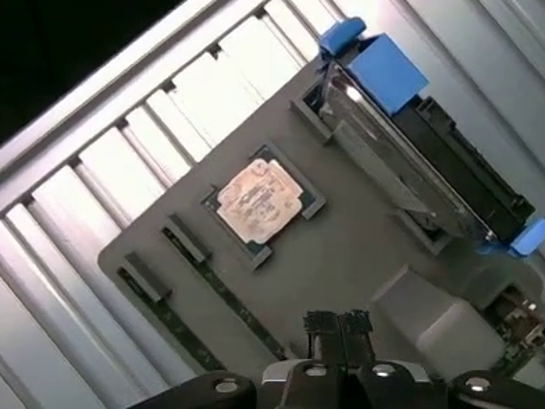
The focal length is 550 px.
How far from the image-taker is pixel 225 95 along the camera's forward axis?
36.6 cm

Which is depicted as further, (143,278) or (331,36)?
(143,278)

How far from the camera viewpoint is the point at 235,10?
365 millimetres

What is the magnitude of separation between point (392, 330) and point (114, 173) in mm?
209

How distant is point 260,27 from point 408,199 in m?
0.164

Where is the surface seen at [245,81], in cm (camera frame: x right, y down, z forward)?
(-1.8, -8.3, 36.7)

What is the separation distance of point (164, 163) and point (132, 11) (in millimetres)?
909

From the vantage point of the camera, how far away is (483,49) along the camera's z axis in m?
0.359

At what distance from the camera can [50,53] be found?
3.856 feet

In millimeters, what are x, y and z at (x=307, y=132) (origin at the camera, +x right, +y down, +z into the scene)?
(23, -47, 356)

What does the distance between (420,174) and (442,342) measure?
0.068 m

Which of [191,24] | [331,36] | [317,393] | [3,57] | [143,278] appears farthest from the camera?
[3,57]

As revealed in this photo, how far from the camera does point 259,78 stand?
36.4cm

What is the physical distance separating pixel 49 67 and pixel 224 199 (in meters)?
0.985

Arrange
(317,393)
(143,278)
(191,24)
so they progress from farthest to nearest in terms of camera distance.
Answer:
(191,24)
(143,278)
(317,393)

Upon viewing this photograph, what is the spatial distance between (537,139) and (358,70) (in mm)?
214

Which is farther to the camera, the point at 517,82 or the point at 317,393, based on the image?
the point at 517,82

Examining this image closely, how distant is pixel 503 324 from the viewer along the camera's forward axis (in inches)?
12.49

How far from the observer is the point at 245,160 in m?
0.357

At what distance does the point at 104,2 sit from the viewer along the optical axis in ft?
3.821

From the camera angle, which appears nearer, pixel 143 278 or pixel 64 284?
pixel 143 278

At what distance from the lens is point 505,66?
0.359 meters

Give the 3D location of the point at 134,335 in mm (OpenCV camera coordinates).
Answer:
(-90, 85, 373)
